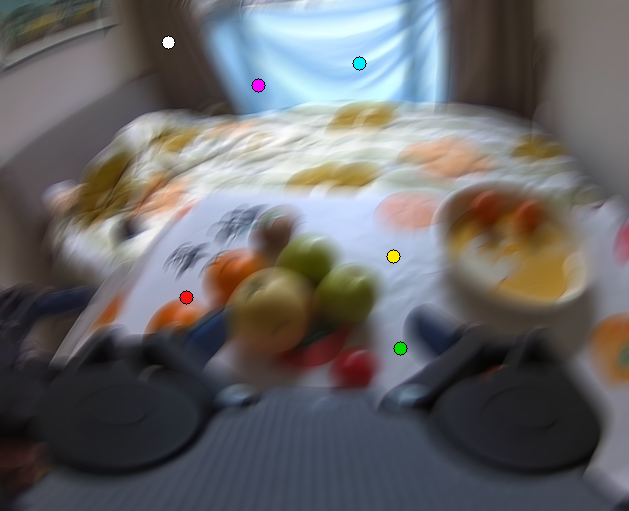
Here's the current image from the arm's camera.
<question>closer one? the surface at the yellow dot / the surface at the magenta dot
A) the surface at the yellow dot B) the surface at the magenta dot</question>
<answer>A</answer>
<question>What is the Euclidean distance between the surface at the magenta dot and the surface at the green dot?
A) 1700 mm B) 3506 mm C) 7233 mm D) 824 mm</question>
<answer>A</answer>
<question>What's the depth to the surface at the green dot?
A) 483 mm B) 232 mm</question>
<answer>B</answer>
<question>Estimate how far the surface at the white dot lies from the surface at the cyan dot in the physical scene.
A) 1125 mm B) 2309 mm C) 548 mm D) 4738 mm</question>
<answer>A</answer>
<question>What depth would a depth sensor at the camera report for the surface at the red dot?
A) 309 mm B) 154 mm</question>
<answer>A</answer>
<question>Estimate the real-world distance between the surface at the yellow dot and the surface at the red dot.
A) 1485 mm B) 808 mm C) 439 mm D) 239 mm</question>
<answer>D</answer>
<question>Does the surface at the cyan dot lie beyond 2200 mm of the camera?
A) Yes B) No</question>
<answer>B</answer>
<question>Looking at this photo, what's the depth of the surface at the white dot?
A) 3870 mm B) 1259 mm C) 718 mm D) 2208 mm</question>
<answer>B</answer>
